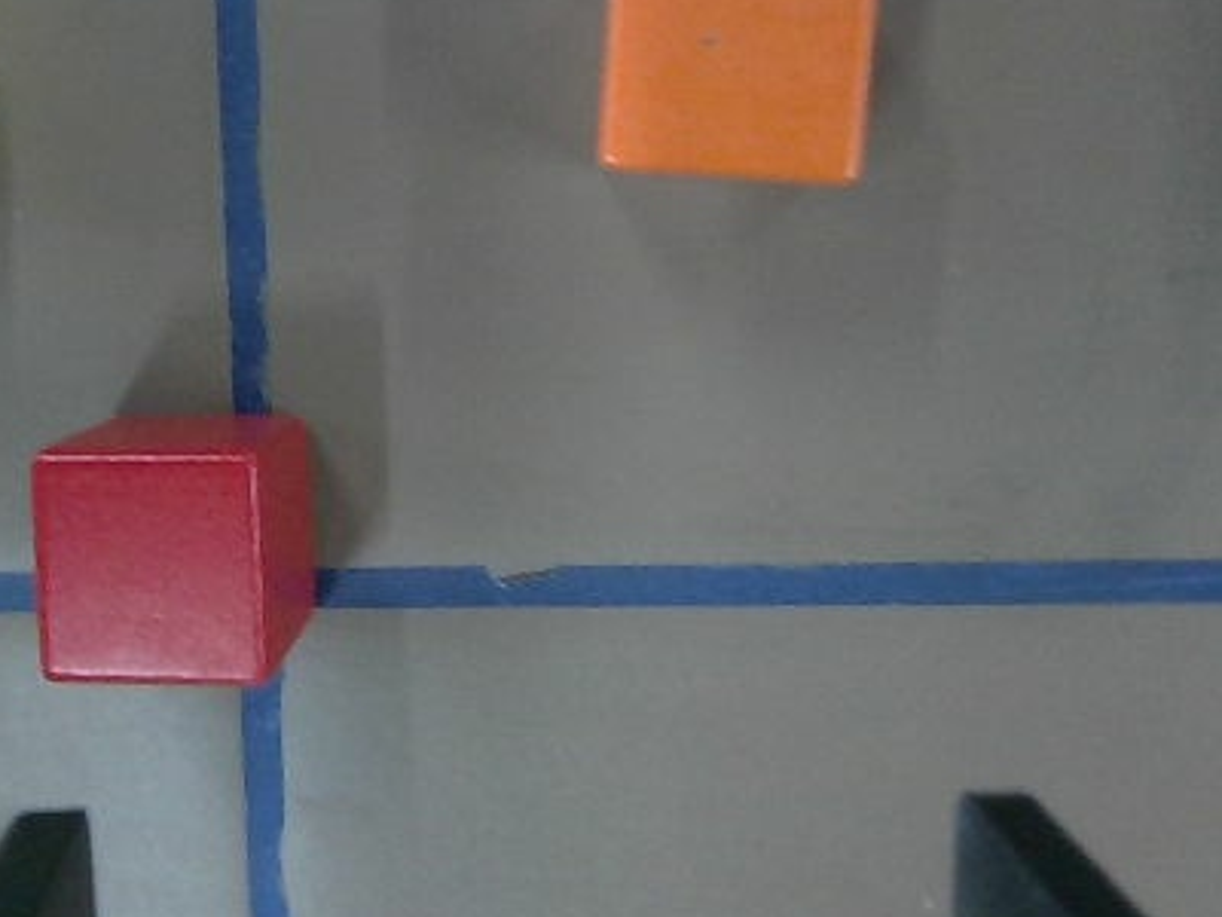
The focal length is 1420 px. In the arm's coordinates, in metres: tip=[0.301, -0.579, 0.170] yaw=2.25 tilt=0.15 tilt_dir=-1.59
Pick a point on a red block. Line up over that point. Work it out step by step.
Red block: pixel (175, 521)
Going straight down, the gripper lands at: (546, 553)
Offset right in the image ≈ -0.074 m
Offset up in the image ≈ 0.016 m
Image right, in the arm's axes = (cos(yaw), sin(yaw)) = (cos(2.25), sin(2.25)) = (-0.628, 0.778)
Image up, in the arm's axes = (-sin(yaw), cos(yaw)) = (-0.778, -0.628)
Move = offset right × image right + offset up × image up = -0.074 × (-0.628, 0.778) + 0.016 × (-0.778, -0.628) = (0.034, -0.068) m
Target = tip + move = (0.301, -0.579) + (0.034, -0.068) = (0.335, -0.647) m
Length of the move = √(0.034² + (-0.068)²) = 0.076 m
Already lined up (within 0.02 m)? 0.076 ≥ 0.02, so no
